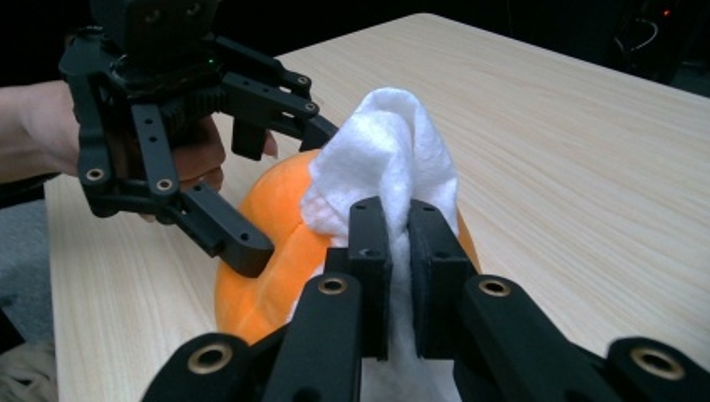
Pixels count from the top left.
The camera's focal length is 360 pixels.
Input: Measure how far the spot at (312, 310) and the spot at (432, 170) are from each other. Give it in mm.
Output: ~75mm.
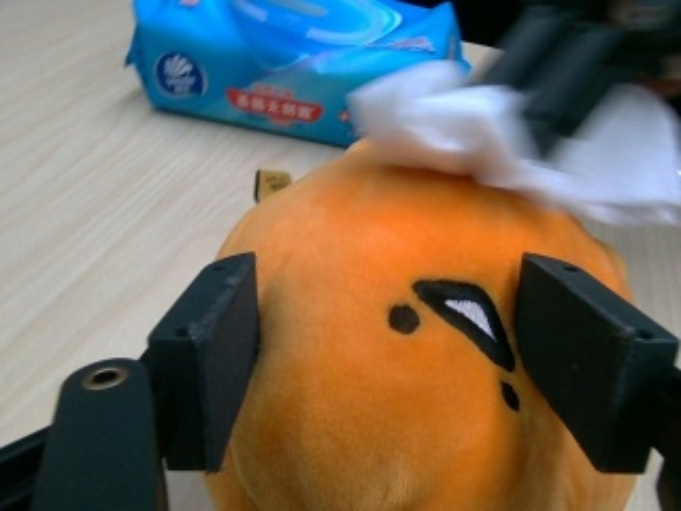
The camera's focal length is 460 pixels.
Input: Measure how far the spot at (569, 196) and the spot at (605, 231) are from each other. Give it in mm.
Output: ~185mm.
